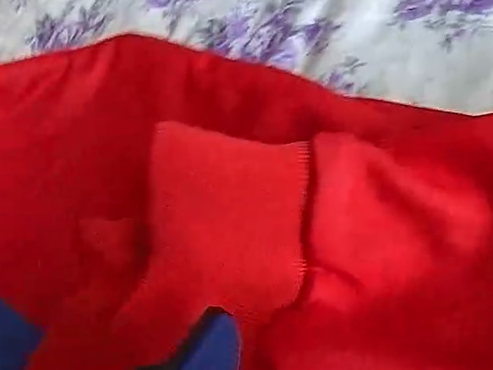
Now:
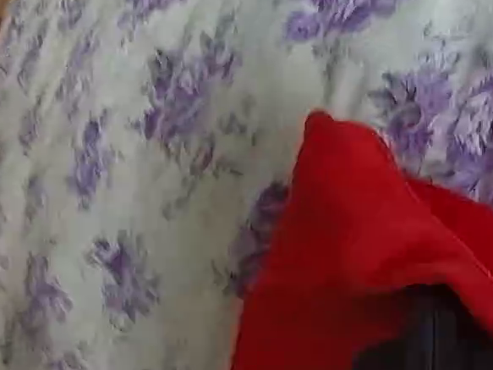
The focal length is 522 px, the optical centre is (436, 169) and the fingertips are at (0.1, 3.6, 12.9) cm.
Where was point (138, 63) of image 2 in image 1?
[28, 21]
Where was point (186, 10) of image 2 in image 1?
out of view
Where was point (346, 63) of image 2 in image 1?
[185, 18]
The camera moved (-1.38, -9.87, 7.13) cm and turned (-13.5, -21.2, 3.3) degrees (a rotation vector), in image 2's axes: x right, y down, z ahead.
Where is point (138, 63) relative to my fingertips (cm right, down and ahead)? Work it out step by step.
Match in image 1: (28, 21)
Lens distortion: too large to triangulate
Estimated depth ≈ 24.7 cm
Right of the camera ≈ -16.3 cm
Down from the camera ≈ -5.8 cm
Offset = (right, down, depth) − fingertips = (-16.3, -5.8, 24.7) − (0.1, 3.6, 12.9) = (-16.4, -9.4, 11.8) cm
Between the fingers? no
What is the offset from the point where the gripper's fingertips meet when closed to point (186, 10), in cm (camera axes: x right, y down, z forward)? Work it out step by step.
Match in image 1: out of view, so can't triangulate
Estimated depth ≈ 24.9 cm
Right of the camera ≈ -13.5 cm
Down from the camera ≈ -8.6 cm
Offset = (right, down, depth) − fingertips = (-13.5, -8.6, 24.9) − (0.1, 3.6, 12.9) = (-13.6, -12.2, 12.0) cm
Between the fingers? no
